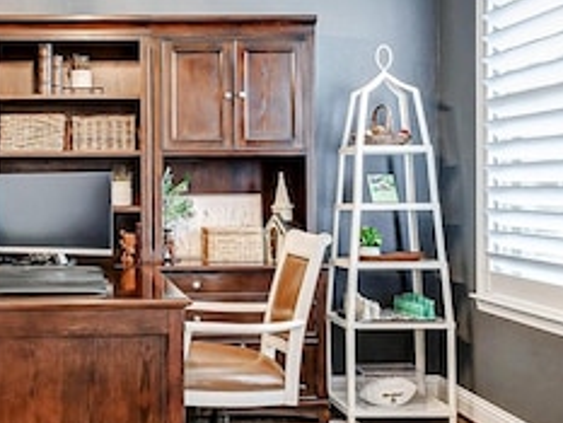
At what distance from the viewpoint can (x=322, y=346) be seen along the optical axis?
13.4 feet

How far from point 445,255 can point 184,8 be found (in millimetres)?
1849

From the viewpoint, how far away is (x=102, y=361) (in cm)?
254

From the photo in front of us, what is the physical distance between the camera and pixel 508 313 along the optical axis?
12.9 feet

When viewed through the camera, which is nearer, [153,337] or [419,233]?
[153,337]

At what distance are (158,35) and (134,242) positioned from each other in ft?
3.36

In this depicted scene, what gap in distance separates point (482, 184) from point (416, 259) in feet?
1.53

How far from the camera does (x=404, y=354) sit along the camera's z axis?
464 centimetres

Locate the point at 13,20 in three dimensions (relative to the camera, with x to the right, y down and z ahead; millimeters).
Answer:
(-1264, -908, 3766)

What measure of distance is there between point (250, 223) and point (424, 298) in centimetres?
94

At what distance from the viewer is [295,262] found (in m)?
3.32

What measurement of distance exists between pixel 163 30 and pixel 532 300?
6.64 ft

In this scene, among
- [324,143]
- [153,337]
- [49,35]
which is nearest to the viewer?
[153,337]

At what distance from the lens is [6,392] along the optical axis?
2.46 meters

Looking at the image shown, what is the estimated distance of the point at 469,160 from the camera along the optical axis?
4330 mm

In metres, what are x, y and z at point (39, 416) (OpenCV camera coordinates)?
(-0.74, 0.64, 2.49)

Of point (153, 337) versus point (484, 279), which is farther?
point (484, 279)

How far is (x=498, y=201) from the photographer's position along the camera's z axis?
13.1ft

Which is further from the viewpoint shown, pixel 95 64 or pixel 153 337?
pixel 95 64

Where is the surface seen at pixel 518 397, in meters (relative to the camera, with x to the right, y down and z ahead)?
(0.98, 0.80, 3.89)

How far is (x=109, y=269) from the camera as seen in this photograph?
12.1 feet

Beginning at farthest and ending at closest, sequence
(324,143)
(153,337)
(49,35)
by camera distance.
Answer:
(324,143), (49,35), (153,337)

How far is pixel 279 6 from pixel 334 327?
1719mm
